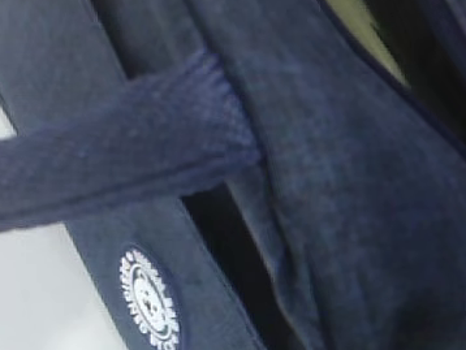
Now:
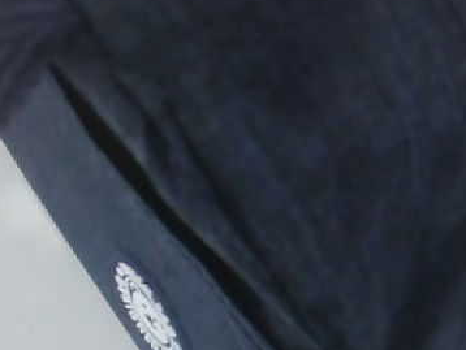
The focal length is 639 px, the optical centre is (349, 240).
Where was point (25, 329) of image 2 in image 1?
out of view
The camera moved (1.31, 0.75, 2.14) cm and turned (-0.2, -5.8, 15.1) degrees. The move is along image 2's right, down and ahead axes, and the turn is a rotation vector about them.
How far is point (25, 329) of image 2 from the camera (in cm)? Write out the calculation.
In image 1: out of view, so can't triangulate
Estimated depth ≈ 21.5 cm
